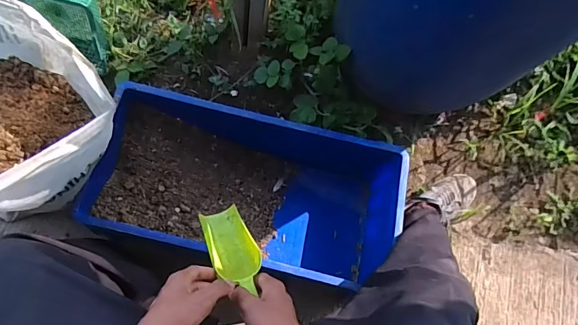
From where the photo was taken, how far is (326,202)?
1074mm

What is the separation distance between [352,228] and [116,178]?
1.949 feet

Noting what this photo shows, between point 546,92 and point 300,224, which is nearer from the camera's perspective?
point 300,224

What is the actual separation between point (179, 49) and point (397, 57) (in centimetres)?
59.1

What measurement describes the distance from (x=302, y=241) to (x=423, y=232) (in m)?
0.292

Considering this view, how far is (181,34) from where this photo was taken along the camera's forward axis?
1.136m

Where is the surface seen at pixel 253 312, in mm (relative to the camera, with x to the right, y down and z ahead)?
(-43, 177, 470)

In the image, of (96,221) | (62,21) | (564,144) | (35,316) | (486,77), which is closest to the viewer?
(35,316)

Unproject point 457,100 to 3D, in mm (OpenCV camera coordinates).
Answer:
(397, -147, 1049)

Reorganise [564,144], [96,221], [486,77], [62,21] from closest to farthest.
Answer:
[96,221]
[486,77]
[62,21]
[564,144]

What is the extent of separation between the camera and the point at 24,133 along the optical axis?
648 mm

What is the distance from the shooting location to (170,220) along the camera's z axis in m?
0.926

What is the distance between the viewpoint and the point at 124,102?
905 millimetres

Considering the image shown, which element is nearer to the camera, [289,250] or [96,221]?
[96,221]

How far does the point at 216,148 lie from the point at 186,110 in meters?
0.118

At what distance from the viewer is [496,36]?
2.691ft

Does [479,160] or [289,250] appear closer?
[289,250]

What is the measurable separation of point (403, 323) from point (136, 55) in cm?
96.0

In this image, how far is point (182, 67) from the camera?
1.131 metres

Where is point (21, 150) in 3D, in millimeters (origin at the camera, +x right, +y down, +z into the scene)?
(-448, -21, 636)

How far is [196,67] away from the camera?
1.132m

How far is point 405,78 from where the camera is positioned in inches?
36.62

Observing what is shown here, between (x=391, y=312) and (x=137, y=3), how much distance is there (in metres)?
1.057
